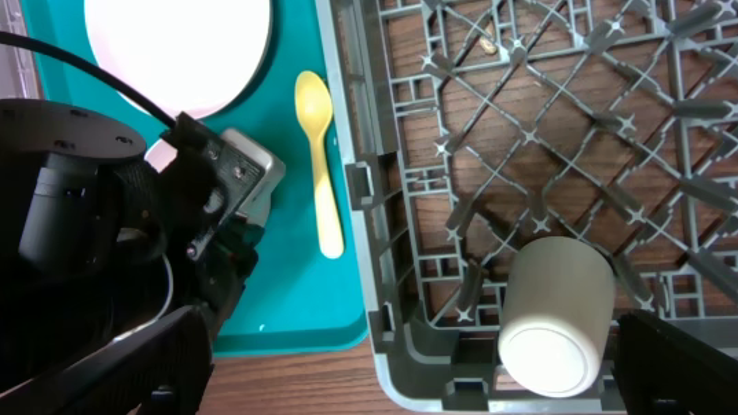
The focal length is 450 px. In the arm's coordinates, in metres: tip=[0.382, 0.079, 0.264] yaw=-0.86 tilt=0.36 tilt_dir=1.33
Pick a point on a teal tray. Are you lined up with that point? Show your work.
Teal tray: pixel (300, 313)
Where the gripper would land: (484, 168)
Error right in the image ~ -0.166 m
Error up in the image ~ -0.144 m
Image right, in the arm's axes = (cos(yaw), sin(yaw)) = (cos(-0.86), sin(-0.86)) = (0.652, -0.758)
Image up, in the arm's axes = (-sin(yaw), cos(yaw)) = (0.758, 0.652)
Move = error right * image right + error up * image up = -0.166 * (0.652, -0.758) + (-0.144) * (0.758, 0.652) = (-0.217, 0.032) m
Target = tip + move = (0.382, 0.079) + (-0.217, 0.032) = (0.165, 0.111) m
Length of the move = sqrt((-0.217)**2 + 0.032**2) = 0.219 m
Lined up (within 0.02 m)? 0.219 >= 0.02, so no
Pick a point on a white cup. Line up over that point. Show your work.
White cup: pixel (557, 315)
Where the gripper would land: (484, 168)
Error right in the image ~ 0.048 m
Error up in the image ~ -0.068 m
Image right, in the arm's axes = (cos(yaw), sin(yaw)) = (cos(-0.86), sin(-0.86)) = (0.652, -0.758)
Image up, in the arm's axes = (-sin(yaw), cos(yaw)) = (0.758, 0.652)
Move = error right * image right + error up * image up = 0.048 * (0.652, -0.758) + (-0.068) * (0.758, 0.652) = (-0.020, -0.081) m
Target = tip + move = (0.382, 0.079) + (-0.020, -0.081) = (0.362, -0.002) m
Length of the move = sqrt((-0.020)**2 + (-0.081)**2) = 0.083 m
Lined up before moving (within 0.02 m)? 0.083 >= 0.02, so no
